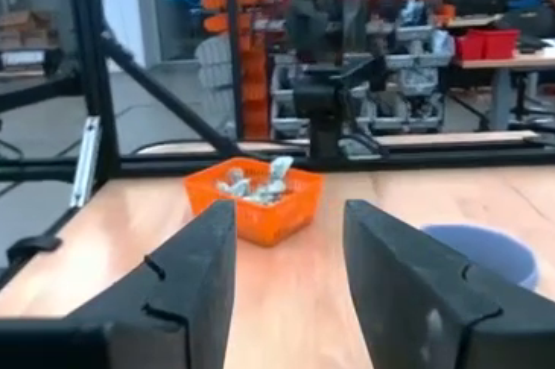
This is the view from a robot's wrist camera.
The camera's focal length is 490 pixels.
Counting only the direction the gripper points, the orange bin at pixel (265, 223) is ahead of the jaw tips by 38 cm.
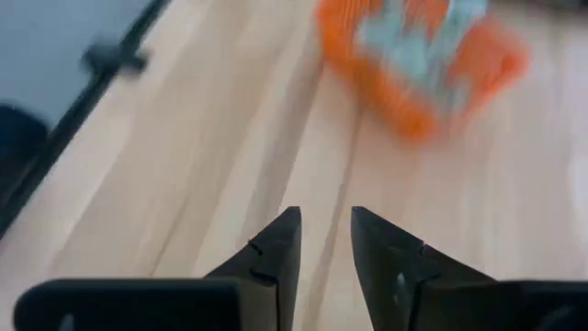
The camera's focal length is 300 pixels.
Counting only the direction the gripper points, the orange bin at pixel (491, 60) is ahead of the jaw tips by 17 cm.
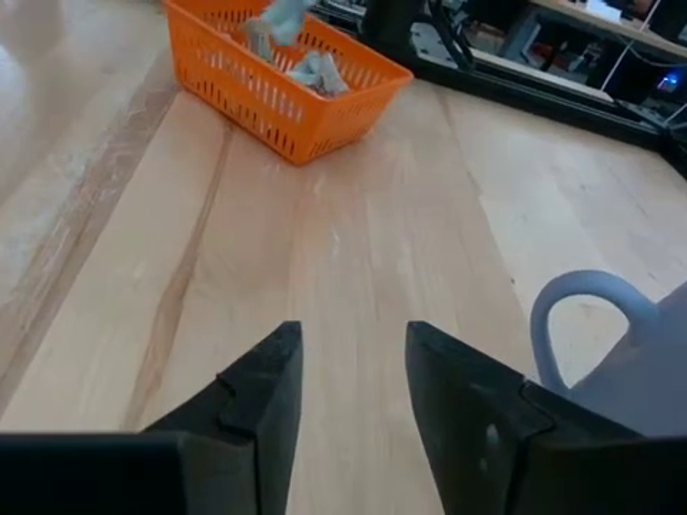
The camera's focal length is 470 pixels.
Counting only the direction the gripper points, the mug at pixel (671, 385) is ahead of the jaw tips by 2 cm.
